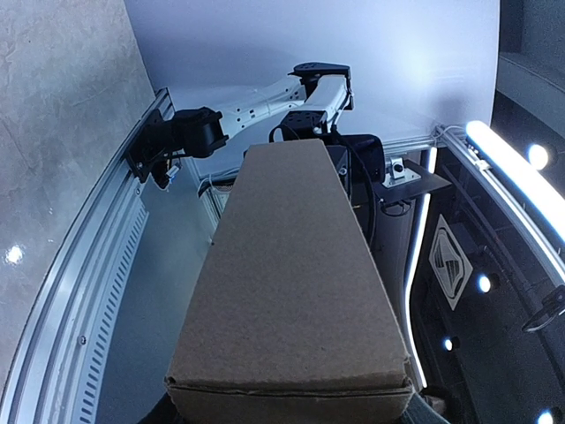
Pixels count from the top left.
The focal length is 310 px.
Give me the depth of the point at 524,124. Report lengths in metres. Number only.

2.438

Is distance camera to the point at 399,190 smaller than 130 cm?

Yes

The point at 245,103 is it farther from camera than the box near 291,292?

Yes

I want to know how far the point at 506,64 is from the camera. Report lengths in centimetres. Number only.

220.1

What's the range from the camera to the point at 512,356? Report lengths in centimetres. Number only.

247.2

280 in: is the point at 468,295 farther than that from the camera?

No

